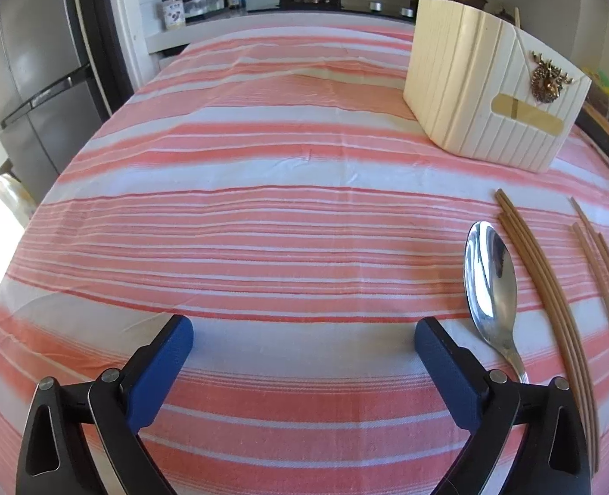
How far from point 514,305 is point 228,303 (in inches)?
5.54

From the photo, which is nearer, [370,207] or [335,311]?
[335,311]

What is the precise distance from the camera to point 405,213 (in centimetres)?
14.7

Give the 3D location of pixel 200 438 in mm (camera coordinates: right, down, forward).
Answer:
(-42, 77, 81)

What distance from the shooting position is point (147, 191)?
16.0 centimetres

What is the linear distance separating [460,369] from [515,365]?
0.066 m

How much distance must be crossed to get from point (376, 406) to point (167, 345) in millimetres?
85

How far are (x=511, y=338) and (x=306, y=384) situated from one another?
0.105 metres

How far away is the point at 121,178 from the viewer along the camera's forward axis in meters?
0.170

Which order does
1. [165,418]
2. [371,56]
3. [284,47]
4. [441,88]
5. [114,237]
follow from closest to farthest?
[165,418] → [114,237] → [441,88] → [371,56] → [284,47]

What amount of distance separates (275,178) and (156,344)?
0.390 feet

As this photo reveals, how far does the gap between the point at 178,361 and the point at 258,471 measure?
0.055 metres

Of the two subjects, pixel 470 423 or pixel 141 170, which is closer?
pixel 470 423

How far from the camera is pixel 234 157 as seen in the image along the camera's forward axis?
0.176 meters

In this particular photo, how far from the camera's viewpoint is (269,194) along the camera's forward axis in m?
0.155

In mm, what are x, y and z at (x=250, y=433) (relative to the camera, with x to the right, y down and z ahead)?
(-21, 73, 84)

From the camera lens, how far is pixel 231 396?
93 millimetres

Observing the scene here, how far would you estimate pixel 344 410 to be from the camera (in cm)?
9.0

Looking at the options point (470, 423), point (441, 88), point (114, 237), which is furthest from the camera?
point (441, 88)

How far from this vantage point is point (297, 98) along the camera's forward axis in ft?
0.749

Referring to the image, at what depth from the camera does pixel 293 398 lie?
3.69 inches

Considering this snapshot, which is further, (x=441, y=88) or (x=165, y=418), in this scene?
(x=441, y=88)

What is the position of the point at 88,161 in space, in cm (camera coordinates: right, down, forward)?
(-22.2, -8.8, 19.5)
